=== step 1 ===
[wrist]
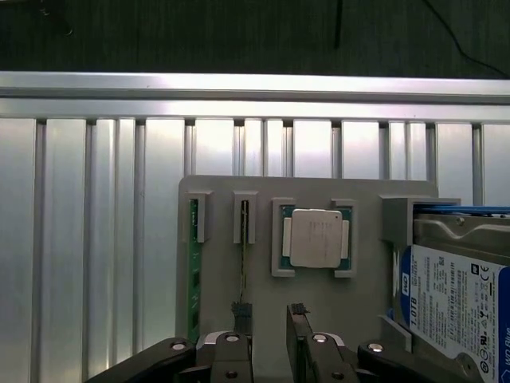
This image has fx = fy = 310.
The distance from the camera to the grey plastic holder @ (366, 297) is 25 cm.
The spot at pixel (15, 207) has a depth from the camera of 25 cm.
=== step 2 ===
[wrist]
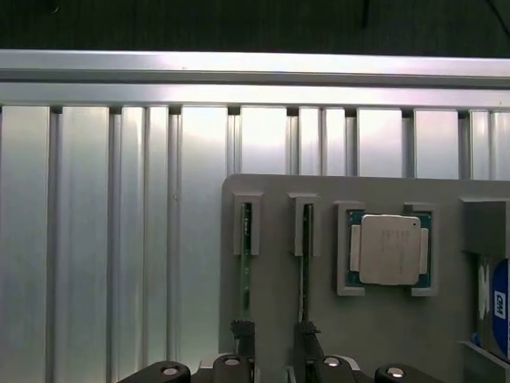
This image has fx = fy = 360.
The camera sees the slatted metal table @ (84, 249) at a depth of 24 cm.
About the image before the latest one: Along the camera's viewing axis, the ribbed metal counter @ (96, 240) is 25 cm out.
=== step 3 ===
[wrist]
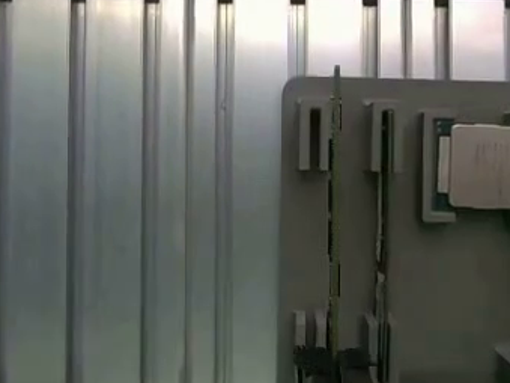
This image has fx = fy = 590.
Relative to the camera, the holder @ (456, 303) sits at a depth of 31 cm.
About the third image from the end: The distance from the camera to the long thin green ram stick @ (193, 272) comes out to 22 cm.
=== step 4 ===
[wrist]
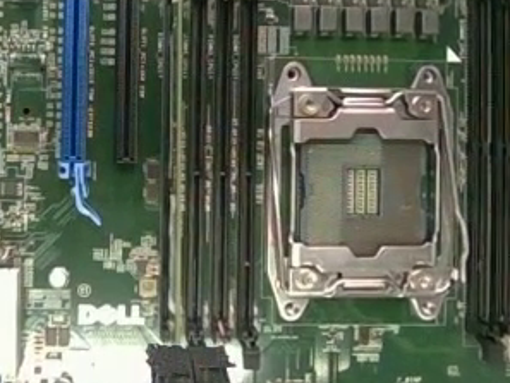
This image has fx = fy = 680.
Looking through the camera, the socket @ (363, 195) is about 28 cm away.
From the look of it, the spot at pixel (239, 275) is 28 cm from the camera.
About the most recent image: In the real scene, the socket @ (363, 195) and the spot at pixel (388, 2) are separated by 8 cm, point to point.
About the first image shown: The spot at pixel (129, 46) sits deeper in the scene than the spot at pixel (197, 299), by 87 cm.
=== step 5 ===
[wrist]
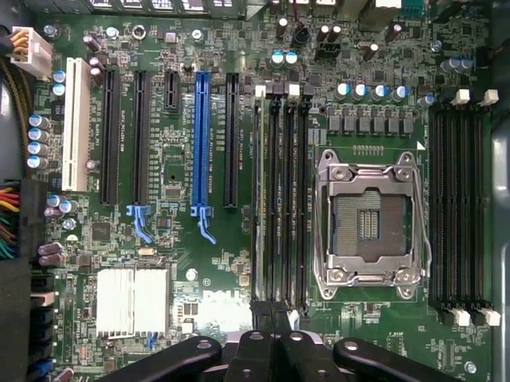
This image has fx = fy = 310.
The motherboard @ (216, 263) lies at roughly 21 cm from the camera.
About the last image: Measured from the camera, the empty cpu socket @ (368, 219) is 22 cm away.
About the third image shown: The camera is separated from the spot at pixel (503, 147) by 30 cm.
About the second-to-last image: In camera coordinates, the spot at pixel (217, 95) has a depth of 27 cm.
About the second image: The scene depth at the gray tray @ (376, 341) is 23 cm.
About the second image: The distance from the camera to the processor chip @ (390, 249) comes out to 22 cm.
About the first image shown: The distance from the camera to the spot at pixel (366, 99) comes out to 27 cm.
